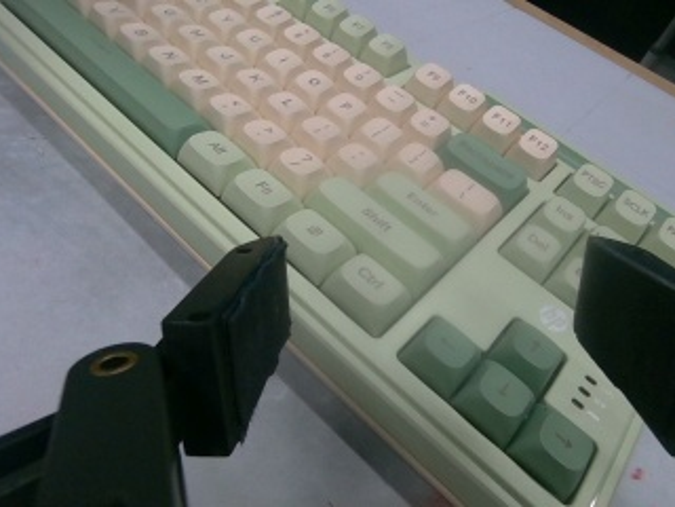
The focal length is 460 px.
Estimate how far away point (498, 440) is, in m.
0.120
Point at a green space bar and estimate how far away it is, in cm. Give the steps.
Position in the image: (127, 85)
Opposite edges: (90, 81), (119, 48)
Size in pixels = sqrt((119 - 90)^2 + (81 - 48)^2) = 44 px
Physical size ≈ 1.7 cm
Distance = focal length * physical size / size in pixels = 460 * 1.7 / 44 = 17.8 cm
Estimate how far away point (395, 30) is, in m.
0.318
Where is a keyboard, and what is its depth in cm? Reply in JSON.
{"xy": [264, 115], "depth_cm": 17.6}
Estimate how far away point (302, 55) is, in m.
0.204
